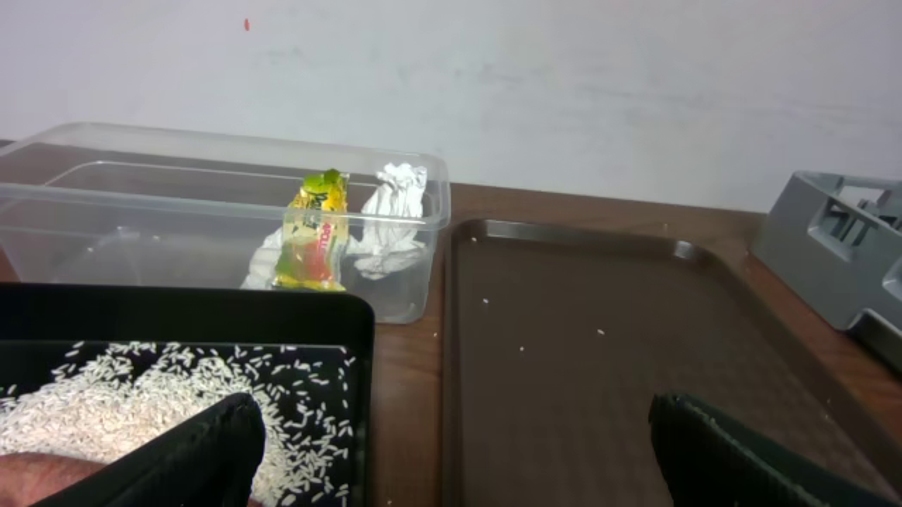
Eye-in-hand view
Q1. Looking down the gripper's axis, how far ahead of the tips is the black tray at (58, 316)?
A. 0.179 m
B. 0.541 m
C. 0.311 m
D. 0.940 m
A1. A

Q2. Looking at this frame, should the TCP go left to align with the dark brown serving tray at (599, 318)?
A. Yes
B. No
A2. B

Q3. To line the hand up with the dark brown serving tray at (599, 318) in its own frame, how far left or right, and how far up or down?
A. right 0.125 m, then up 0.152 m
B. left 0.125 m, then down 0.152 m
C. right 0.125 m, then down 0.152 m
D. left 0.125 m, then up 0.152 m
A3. C

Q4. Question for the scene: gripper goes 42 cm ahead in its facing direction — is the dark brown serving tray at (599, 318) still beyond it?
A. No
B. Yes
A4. A

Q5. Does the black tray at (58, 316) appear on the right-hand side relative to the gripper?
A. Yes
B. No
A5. B

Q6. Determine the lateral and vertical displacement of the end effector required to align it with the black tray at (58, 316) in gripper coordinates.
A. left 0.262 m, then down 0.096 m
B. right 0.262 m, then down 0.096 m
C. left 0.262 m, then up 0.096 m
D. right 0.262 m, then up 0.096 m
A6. A

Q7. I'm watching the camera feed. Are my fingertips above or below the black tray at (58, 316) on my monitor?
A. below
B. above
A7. A

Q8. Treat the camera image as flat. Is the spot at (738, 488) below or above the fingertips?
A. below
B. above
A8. A

